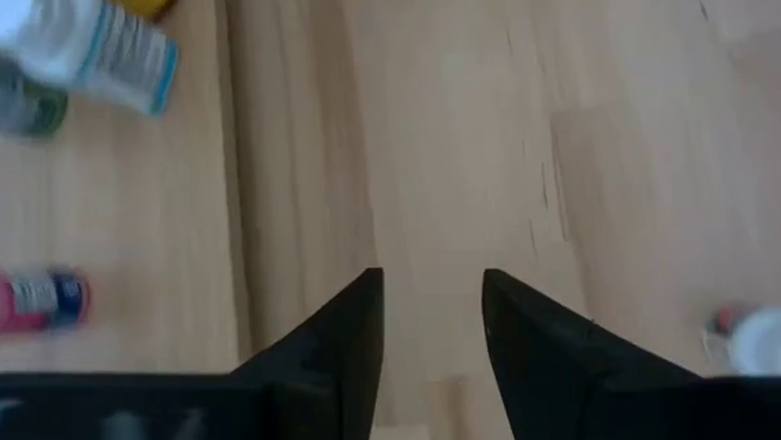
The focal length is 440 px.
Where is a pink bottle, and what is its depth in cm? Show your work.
Location: (32, 301)
Edge pixels: (19, 272), (28, 331)
Apparent size = sqrt((28 - 19)^2 + (331 - 272)^2) = 60 px
True size ≈ 3.3 cm
Depth = focal length * true size / apparent size = 440 * 3.3 / 60 = 24.2 cm
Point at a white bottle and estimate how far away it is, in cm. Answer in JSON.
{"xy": [86, 48], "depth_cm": 21.1}
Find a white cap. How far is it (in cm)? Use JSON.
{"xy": [12, 6], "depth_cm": 18.9}
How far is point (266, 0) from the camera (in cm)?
31.1
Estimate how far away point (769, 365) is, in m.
0.163
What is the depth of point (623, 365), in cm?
6.2
